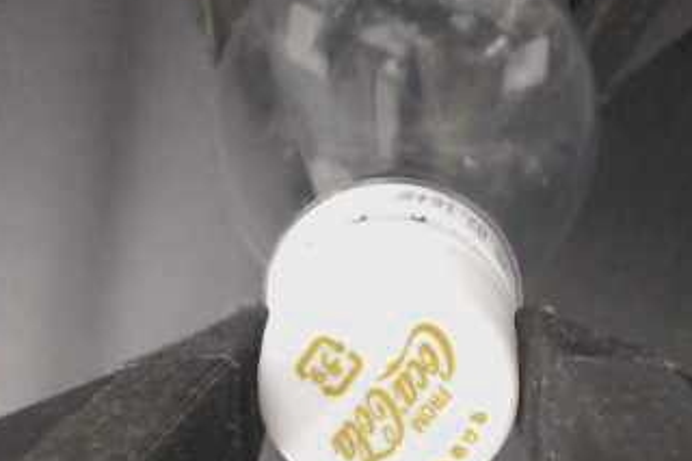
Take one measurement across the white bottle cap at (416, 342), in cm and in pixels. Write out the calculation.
True size ≈ 2.7 cm
Opposite edges: (265, 339), (516, 344)
Size in pixels = sqrt((516 - 265)^2 + (344 - 339)^2) = 251 px
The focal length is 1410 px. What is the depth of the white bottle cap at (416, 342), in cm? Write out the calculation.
Depth = focal length * true size / size in pixels = 1410 * 2.7 / 251 = 15.2 cm
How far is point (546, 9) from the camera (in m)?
0.214
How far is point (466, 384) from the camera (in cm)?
15.2
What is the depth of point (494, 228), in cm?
16.8
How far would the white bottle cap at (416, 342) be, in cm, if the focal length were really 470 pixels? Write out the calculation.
Depth = focal length * true size / size in pixels = 470 * 2.7 / 251 = 5.1 cm
